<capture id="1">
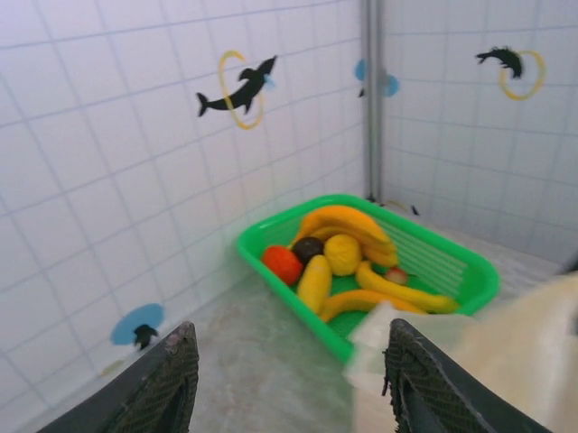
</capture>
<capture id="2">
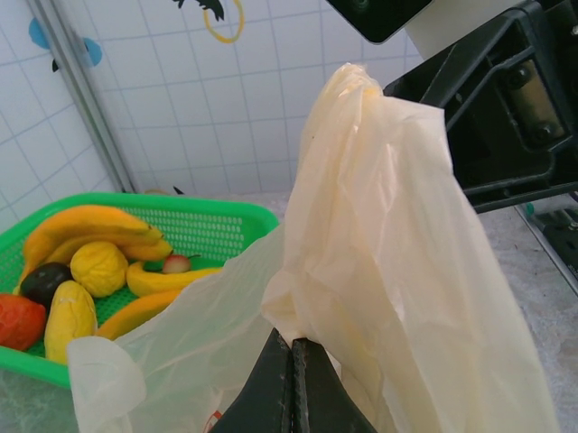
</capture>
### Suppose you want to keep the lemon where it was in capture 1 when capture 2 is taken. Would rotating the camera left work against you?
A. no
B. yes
A. no

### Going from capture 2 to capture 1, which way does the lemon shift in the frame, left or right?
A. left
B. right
B. right

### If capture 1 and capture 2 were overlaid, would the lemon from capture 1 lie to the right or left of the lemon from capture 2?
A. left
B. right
B. right

